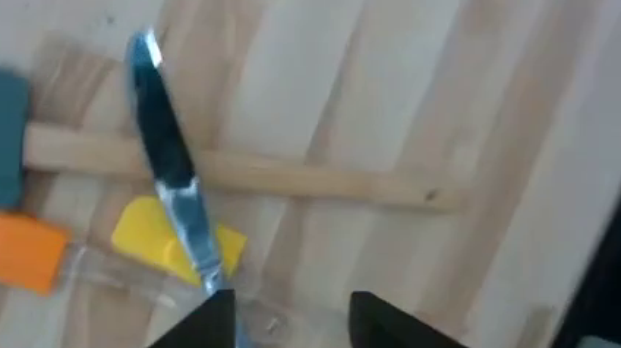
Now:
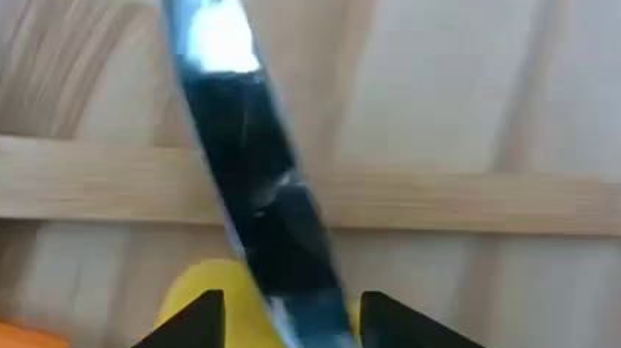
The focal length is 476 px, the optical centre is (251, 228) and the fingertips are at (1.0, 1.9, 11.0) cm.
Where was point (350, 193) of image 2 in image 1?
[224, 168]
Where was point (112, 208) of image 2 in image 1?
[96, 167]
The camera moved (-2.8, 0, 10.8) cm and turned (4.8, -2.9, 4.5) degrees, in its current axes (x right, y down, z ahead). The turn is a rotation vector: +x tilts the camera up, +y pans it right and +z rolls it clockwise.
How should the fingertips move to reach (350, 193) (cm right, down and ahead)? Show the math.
Match in image 1: (224, 168)
Lens distortion: small
With the camera's turn undone = (224, 168) rotated by (-4.8, 2.9, -4.5) degrees = (245, 210)
Disparity in x = 245 - 350 = -105 px
Pixels from centre = 245 - 251 = -6 px
Depth = (focal length * move right - pixels from centre * move ahead) / disparity = (476 * (-2.8) - (-6) * 10.8) / (-105) = (-1332.8 - (-64.8)) / (-105) = -1268 / (-105) = 12.1 cm
Right of the camera = (x - centre x) * depth / focal length = (350 - 251) * 12.1 / 476 = 2.5 cm
Down from the camera = (y - centre y) * depth / focal length = (193 - 228) * 12.1 / 476 = -0.9 cm
Offset = (right, down, depth) - fingertips = (2.5, -0.9, 12.1) - (1.0, 1.9, 11.0) = (1.5, -2.8, 1.1) cm
Between the fingers? no
